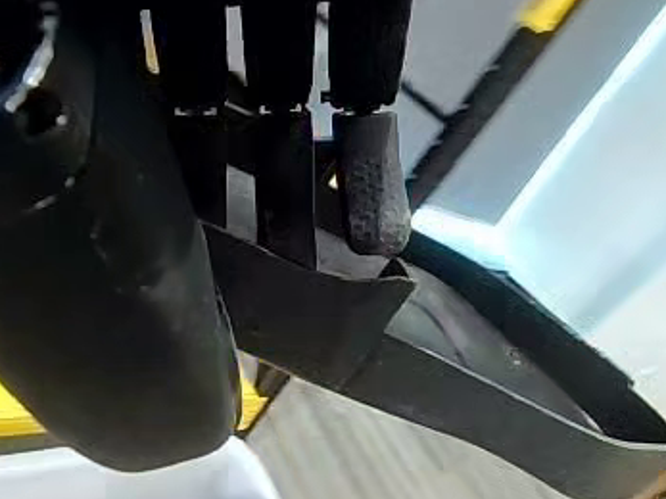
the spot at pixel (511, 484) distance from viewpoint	1594 millimeters
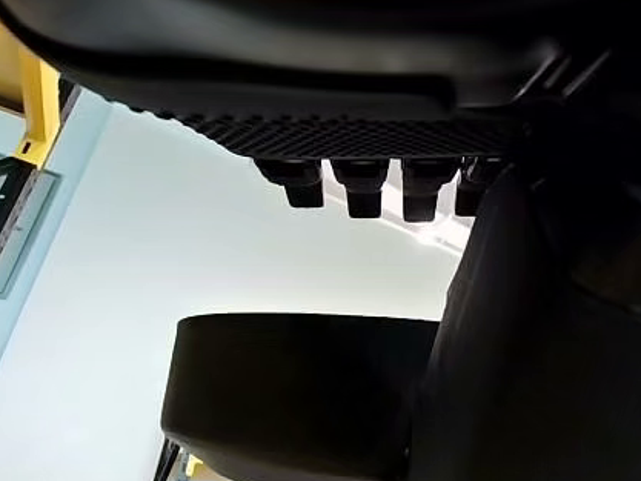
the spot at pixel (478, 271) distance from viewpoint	70 millimeters
